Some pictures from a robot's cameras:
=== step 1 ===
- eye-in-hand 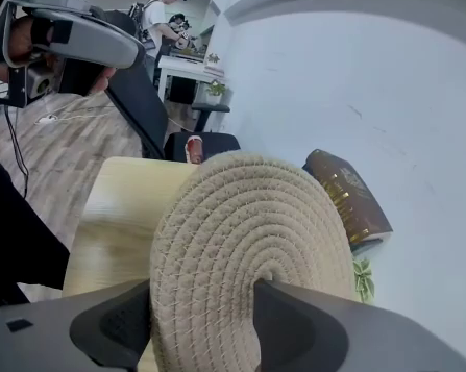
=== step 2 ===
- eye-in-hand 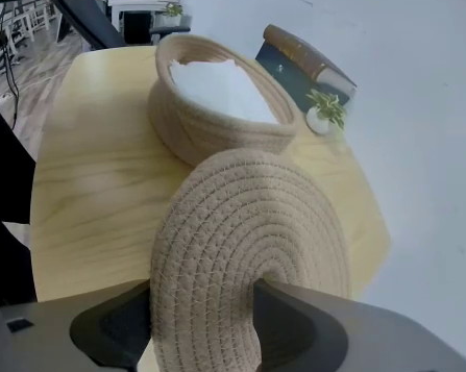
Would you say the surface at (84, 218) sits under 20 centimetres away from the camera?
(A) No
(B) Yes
(B) Yes
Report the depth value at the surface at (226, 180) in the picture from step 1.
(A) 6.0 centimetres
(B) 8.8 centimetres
(B) 8.8 centimetres
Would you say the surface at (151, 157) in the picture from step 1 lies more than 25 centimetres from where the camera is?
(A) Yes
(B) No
(A) Yes
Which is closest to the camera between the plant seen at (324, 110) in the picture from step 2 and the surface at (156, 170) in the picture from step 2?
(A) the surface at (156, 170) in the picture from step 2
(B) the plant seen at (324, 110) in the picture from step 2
(A) the surface at (156, 170) in the picture from step 2
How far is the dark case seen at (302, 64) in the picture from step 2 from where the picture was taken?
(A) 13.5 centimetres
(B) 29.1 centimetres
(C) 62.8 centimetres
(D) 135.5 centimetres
(B) 29.1 centimetres
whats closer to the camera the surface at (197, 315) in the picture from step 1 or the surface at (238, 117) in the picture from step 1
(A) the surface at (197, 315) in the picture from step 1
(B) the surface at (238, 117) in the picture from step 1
(A) the surface at (197, 315) in the picture from step 1
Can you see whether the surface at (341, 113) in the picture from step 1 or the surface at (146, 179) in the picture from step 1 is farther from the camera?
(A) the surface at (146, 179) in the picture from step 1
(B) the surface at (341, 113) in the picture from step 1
(B) the surface at (341, 113) in the picture from step 1
